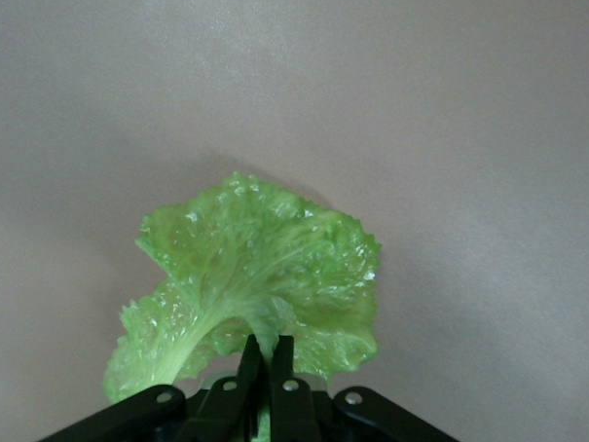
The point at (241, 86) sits 0.201m from the camera.
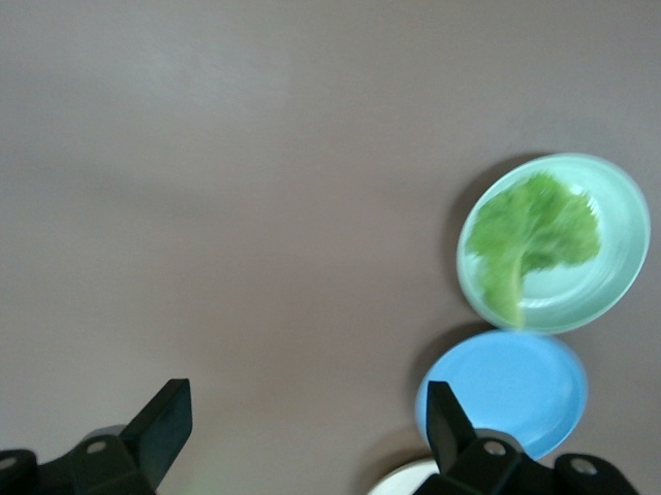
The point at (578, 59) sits 0.395m from the camera.
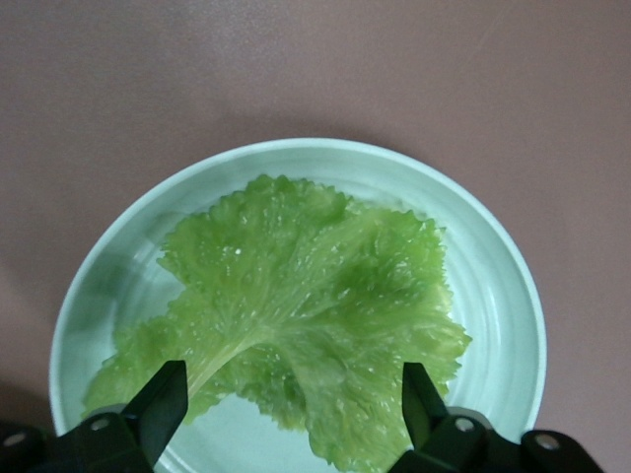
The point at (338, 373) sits 0.153m from the camera.
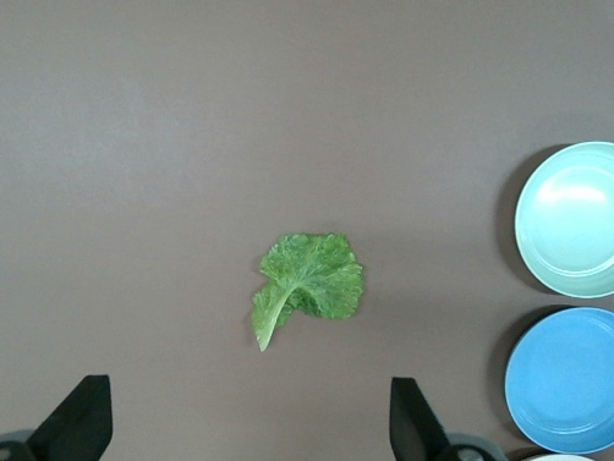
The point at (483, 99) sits 0.615m from the camera.
